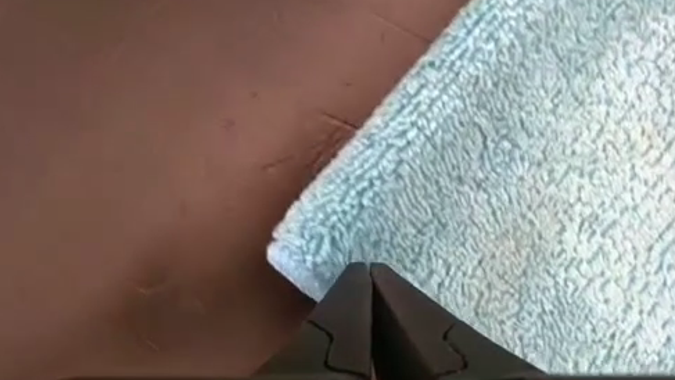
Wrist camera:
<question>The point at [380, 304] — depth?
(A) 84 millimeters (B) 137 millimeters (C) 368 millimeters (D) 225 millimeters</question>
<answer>(A) 84 millimeters</answer>
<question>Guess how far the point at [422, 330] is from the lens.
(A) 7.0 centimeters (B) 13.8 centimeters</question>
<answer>(A) 7.0 centimeters</answer>
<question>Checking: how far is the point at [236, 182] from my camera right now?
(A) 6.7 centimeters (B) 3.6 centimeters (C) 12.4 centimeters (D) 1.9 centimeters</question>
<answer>(C) 12.4 centimeters</answer>
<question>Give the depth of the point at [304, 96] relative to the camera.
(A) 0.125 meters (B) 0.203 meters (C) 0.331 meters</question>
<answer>(A) 0.125 meters</answer>
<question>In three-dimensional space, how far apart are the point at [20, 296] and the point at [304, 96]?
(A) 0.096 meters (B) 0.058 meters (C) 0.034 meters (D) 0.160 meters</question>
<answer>(A) 0.096 meters</answer>
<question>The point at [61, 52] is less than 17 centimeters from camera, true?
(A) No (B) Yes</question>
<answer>(B) Yes</answer>
